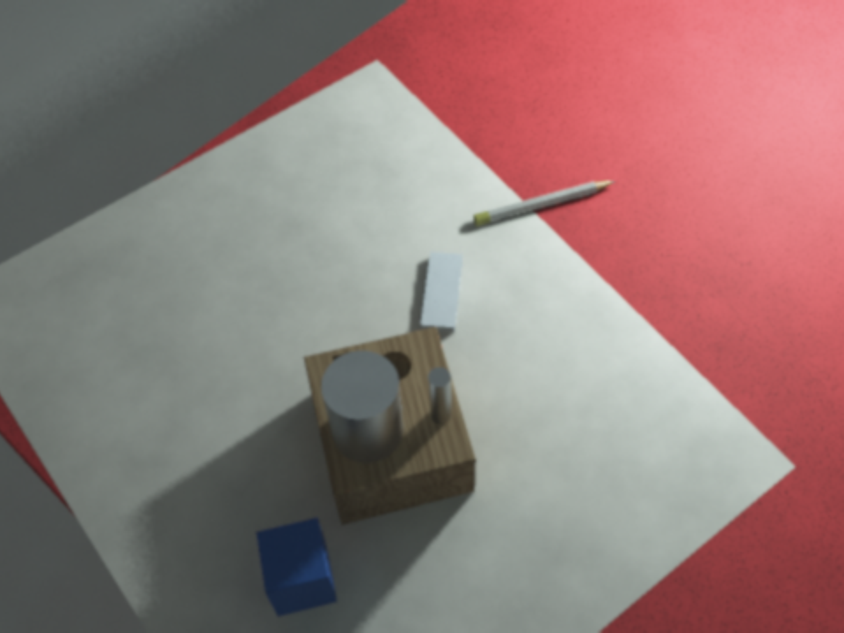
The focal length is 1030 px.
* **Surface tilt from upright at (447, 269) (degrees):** 90°
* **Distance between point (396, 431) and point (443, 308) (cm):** 16.4 centimeters
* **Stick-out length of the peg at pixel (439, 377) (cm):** 5.5 centimeters
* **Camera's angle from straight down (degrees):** 32°
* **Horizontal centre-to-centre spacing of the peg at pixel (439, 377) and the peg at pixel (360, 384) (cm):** 5.2 centimeters
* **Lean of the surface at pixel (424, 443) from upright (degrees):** 90°
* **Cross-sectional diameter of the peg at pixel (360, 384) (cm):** 5.0 centimeters
